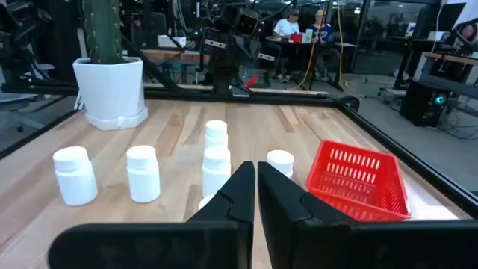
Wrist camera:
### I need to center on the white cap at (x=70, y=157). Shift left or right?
Left

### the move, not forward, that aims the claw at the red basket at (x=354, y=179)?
Right by 18.0 cm, then down by 15.6 cm

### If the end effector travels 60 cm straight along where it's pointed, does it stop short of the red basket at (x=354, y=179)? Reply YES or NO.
NO

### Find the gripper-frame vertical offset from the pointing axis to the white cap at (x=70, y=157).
Down by 7.6 cm

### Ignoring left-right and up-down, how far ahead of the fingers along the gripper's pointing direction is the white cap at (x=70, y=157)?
16.9 cm

